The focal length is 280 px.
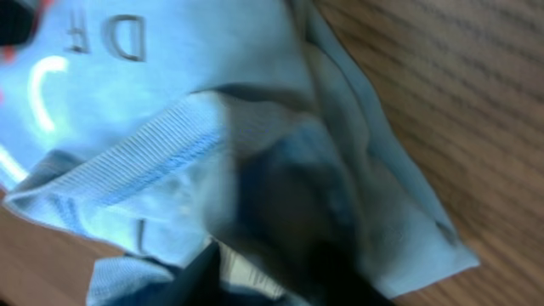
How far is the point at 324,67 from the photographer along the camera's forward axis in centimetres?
12.0

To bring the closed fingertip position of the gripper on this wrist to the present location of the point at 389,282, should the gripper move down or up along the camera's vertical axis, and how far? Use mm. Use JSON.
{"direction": "down", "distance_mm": 24}

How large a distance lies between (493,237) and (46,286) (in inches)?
14.27

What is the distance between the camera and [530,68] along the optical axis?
10.8 centimetres

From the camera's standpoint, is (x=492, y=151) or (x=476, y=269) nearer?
(x=492, y=151)

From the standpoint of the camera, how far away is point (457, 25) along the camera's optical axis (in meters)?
0.110

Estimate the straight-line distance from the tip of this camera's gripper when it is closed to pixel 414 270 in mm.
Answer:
70

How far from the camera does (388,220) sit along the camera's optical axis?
0.117 metres

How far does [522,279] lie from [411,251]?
0.235ft

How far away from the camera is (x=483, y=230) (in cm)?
13.4

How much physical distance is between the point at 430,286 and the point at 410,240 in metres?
0.059

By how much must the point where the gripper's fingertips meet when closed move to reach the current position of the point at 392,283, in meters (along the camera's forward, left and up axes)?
(0.028, -0.055, -0.024)

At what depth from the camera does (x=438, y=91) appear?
0.391 ft

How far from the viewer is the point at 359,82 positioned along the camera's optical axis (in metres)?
0.122

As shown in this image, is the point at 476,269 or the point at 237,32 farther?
the point at 476,269

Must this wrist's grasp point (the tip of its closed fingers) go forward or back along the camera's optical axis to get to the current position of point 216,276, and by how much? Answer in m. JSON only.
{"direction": "back", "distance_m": 0.018}

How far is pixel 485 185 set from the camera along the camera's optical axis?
0.127 m

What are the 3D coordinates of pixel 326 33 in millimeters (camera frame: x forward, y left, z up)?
(120, -25, 52)

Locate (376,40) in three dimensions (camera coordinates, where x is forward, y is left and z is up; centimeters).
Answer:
(11.9, -4.6, 4.9)

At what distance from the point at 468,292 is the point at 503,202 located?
56 mm

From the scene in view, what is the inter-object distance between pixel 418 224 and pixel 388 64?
0.232 ft

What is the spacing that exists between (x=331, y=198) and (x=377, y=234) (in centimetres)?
2.7

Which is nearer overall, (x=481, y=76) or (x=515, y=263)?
(x=481, y=76)

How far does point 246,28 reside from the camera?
10.6 centimetres

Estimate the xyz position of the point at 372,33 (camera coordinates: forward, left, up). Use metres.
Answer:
(0.119, -0.045, 0.051)
